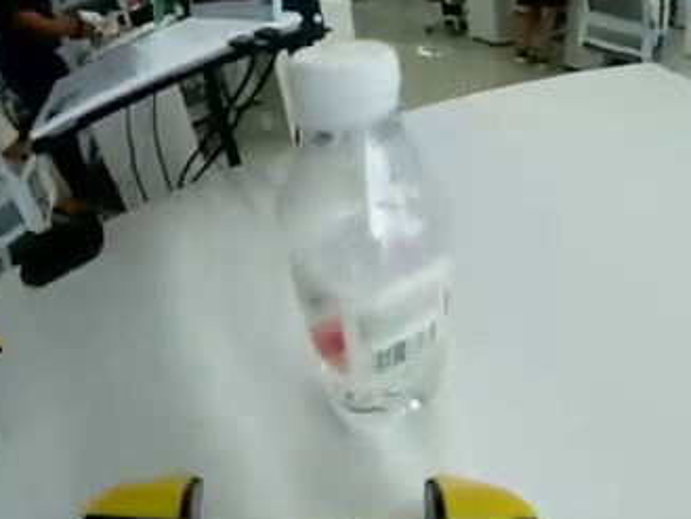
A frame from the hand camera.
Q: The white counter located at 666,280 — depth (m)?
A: Around 0.263 m.
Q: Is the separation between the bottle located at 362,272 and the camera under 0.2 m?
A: Yes
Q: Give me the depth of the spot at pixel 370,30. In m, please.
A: The spot at pixel 370,30 sits about 4.376 m away.
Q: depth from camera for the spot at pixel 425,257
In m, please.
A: Approximately 0.139 m.
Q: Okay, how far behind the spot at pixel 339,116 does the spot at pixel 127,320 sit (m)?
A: The gap is 0.185 m.
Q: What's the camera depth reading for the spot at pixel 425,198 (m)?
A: Roughly 0.136 m.
